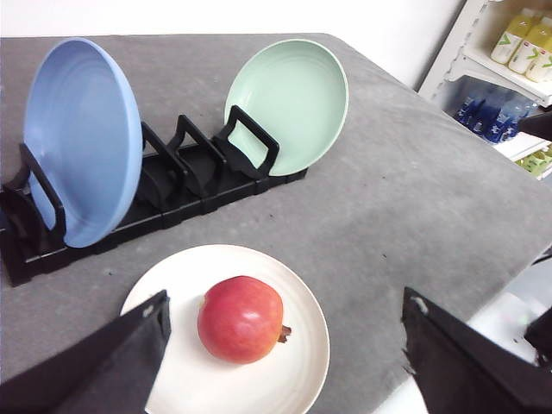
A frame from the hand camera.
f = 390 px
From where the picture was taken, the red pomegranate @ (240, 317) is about 33.1 centimetres away.
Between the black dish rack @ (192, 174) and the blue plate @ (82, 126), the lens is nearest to the blue plate.
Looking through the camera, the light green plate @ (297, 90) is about 58.9 centimetres away.
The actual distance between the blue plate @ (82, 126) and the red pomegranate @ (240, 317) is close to 26.9 centimetres.
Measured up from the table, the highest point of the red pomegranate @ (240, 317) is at 8.3 centimetres.
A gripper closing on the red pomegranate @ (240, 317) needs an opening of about 7.9 centimetres.
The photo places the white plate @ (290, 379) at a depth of 38.1 centimetres.
